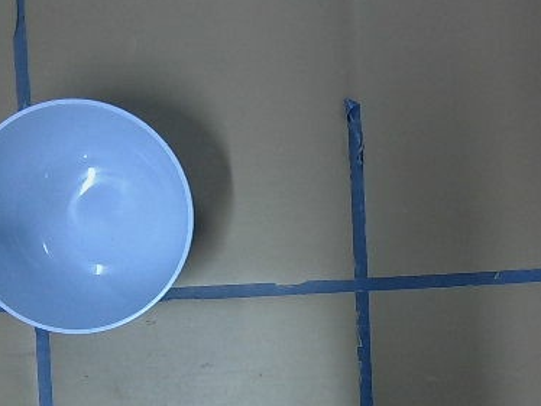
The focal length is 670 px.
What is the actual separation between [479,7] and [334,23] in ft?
0.349

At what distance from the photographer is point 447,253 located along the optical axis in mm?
487

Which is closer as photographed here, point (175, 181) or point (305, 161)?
point (175, 181)

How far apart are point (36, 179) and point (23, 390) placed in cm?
16.1

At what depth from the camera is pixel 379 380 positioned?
49.0 cm

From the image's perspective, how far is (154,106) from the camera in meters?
0.504

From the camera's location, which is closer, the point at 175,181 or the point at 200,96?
the point at 175,181

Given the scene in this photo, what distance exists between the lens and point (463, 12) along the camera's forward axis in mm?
488

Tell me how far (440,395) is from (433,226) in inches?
5.02

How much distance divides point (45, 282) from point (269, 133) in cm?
19.0

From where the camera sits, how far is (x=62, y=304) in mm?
465

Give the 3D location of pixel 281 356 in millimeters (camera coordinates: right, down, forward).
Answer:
(8, 115, 495)

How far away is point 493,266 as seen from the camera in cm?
48.4

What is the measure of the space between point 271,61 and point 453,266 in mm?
202

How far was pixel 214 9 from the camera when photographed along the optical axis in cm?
50.1

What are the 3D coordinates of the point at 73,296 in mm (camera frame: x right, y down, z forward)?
(-137, 66, 474)

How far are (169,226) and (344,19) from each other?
0.643 feet

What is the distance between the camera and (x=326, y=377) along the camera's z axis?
49.2cm

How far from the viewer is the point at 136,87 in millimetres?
505

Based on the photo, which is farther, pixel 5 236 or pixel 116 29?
pixel 116 29

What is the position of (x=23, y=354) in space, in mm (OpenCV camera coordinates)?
(-183, 114, 509)
